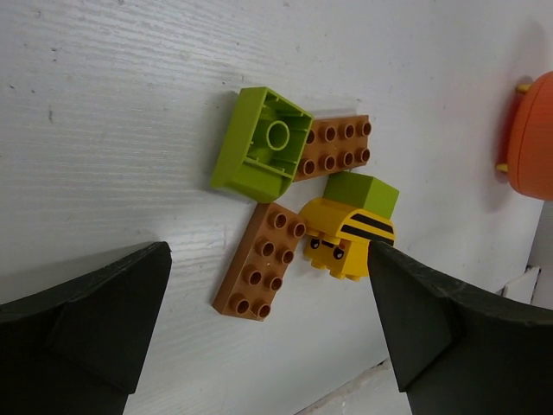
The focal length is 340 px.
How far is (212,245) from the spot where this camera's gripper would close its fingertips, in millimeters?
33

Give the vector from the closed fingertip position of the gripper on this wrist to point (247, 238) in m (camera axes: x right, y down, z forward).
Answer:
(-0.010, -0.003, 0.027)

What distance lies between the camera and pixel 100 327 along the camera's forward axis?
0.315 ft

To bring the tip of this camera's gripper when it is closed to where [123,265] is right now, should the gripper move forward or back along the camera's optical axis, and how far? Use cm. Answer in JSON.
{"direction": "back", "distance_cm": 3.7}

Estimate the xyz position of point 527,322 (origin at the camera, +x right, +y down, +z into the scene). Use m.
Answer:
(0.041, 0.018, 0.055)

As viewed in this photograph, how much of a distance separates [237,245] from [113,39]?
105 millimetres

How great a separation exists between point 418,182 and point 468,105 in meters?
0.098

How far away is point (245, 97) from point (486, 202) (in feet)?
1.201

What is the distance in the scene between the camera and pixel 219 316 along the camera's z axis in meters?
0.182

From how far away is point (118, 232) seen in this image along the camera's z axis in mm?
137

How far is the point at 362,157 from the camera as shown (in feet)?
0.695

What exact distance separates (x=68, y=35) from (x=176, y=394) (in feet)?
0.550

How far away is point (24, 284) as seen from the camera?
0.395ft

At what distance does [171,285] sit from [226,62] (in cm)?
10.5

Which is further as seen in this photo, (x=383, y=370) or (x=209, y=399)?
(x=383, y=370)

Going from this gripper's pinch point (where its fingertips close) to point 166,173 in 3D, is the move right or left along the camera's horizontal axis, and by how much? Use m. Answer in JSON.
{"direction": "left", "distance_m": 0.042}

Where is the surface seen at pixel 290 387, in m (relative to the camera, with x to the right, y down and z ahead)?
(0.008, 0.124, 0.238)

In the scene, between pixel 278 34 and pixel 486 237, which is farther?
pixel 486 237

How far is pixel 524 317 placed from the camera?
63 millimetres

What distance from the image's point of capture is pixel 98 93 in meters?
0.121

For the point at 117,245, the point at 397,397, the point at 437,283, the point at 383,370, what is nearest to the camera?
the point at 437,283

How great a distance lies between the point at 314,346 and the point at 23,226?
195mm

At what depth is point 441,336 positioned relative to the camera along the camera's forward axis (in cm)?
8.2

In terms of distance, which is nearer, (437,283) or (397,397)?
(437,283)

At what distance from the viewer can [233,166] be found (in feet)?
0.471

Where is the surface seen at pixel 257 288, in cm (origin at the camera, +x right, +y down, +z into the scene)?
(-1.2, 4.1, 18.2)

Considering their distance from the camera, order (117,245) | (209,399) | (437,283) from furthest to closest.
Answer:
1. (209,399)
2. (117,245)
3. (437,283)
